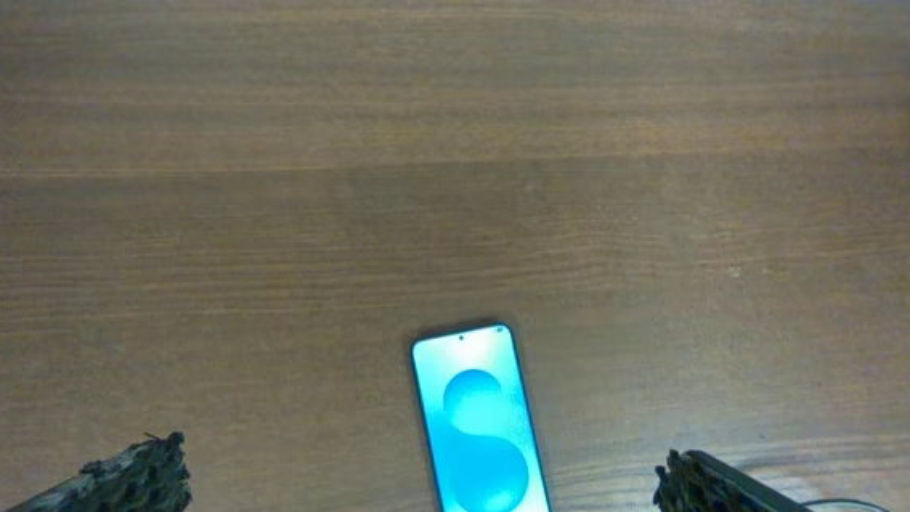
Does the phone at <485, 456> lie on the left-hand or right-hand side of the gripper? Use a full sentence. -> For alignment with the phone at <485, 456>, the direction of travel is right.
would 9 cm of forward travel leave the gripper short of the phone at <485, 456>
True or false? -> true
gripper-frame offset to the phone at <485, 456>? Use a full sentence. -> The fingertips will meet the phone at <485, 456> after a gripper-frame move of 3.6 cm to the right, 19.1 cm down and 20.3 cm forward.
